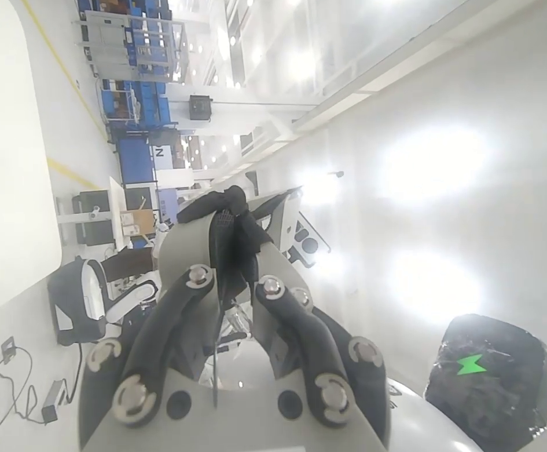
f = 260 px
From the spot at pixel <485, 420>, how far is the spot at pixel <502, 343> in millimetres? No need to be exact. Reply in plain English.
approx 141 mm
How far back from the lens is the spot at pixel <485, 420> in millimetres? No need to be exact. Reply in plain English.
491 mm from the camera.
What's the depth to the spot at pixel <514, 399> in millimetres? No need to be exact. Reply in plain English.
Close to 497 mm.
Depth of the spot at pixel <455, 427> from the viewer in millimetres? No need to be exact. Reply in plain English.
Around 440 mm.
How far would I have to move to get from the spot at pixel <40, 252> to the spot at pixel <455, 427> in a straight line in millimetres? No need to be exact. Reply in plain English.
It comes to 799 mm.
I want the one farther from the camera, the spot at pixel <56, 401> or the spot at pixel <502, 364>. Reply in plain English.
That would be the spot at pixel <56, 401>.
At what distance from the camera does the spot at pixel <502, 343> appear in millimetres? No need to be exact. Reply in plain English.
Somewhere near 547 mm.
